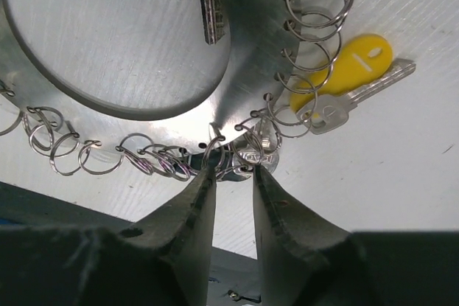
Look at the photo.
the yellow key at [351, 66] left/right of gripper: right
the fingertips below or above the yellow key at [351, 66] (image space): below
